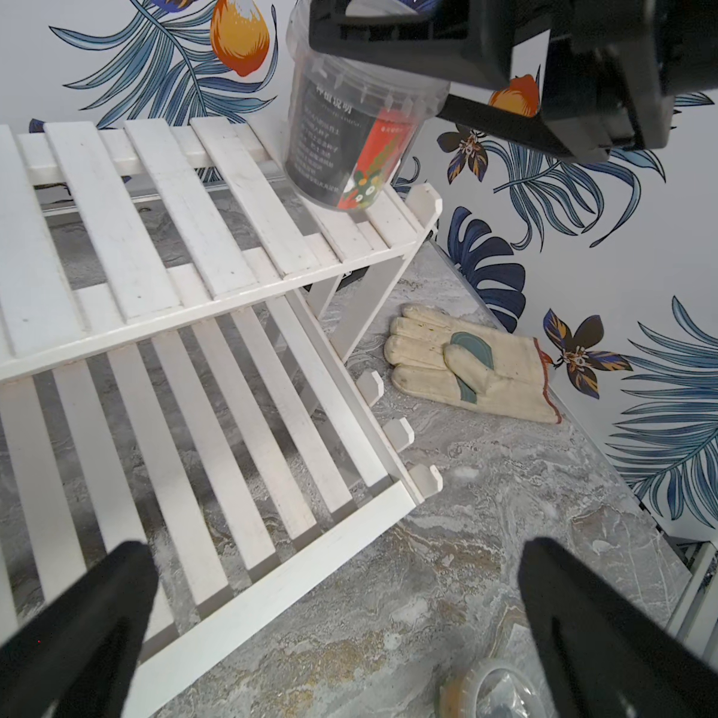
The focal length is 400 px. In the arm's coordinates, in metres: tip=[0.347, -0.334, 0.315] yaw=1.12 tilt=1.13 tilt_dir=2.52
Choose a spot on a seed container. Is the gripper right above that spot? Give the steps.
Seed container: pixel (350, 136)
Spot straight below the gripper: (242, 612)
Error right in the picture: about 0.001 m
Error up in the picture: about 0.153 m
Picture right, in the arm's axes = (cos(yaw), sin(yaw)) = (cos(1.12), sin(1.12)) = (0.436, 0.900)
Picture up, in the arm's axes = (-sin(yaw), cos(yaw)) = (-0.900, 0.436)
Move = error right * picture right + error up * picture up = 0.001 * (0.436, 0.900) + 0.153 * (-0.900, 0.436) = (-0.137, 0.068) m
Goal = tip + move = (0.347, -0.334) + (-0.137, 0.068) = (0.210, -0.266) m
Distance to move = sqrt((-0.137)^2 + 0.068^2) = 0.153 m
Lined up (within 0.02 m)? 0.153 >= 0.02, so no
